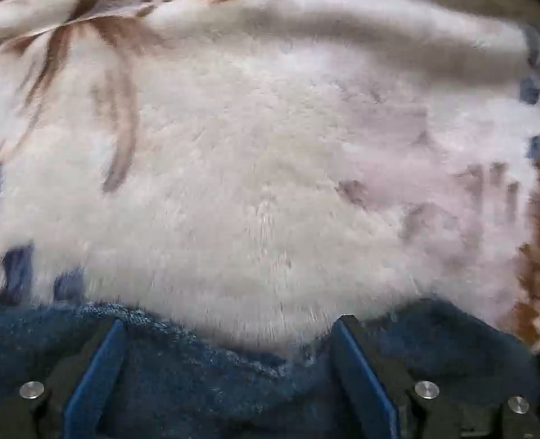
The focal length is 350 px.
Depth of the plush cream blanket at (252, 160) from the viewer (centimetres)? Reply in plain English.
Somewhere near 11.0 cm.
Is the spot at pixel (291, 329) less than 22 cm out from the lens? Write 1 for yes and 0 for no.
1
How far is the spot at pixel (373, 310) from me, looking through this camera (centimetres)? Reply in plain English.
Its depth is about 11.4 cm.
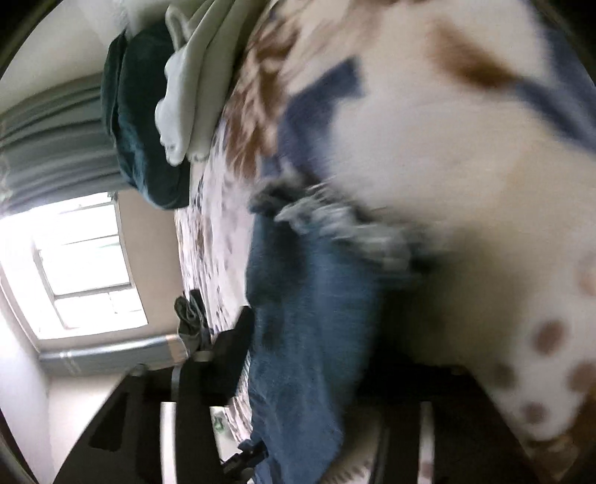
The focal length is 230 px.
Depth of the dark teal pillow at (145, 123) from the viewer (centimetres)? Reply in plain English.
Somewhere near 38.1 cm.
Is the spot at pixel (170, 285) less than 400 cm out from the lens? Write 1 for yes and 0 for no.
1
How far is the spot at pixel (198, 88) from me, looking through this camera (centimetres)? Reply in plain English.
Its depth is about 19.2 cm.
